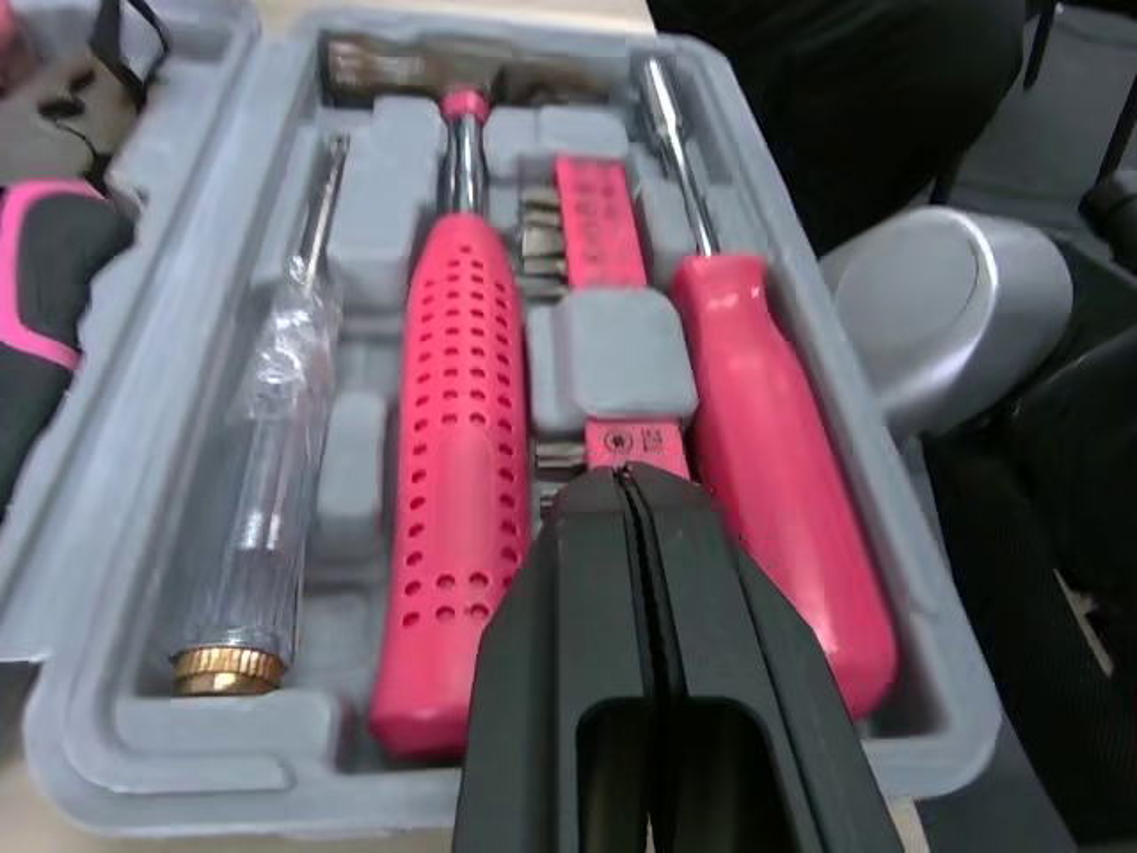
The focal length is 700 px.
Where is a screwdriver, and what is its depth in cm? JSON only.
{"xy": [764, 454], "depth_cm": 11.5}
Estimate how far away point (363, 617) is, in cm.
10.6
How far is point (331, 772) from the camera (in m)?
0.08
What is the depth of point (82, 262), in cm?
12.5
